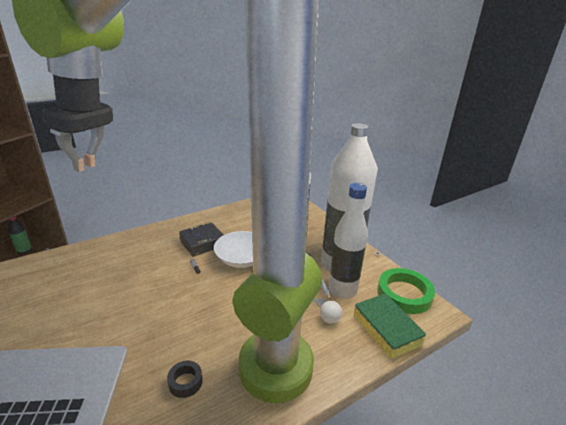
Query: How much further away from here is the box located at (200, 238) than the sponge located at (389, 325)?
Result: Approximately 204 millimeters
Query: How much further away from here is the point at (475, 182) than the bottle located at (349, 245)?
Result: Approximately 1815 millimeters
Query: How much further away from here is the point at (464, 101) than the ball located at (331, 312)?
Result: Approximately 1369 millimeters
Query: How much further away from here is the point at (487, 262) than the point at (180, 234)?
Result: Approximately 1034 millimeters
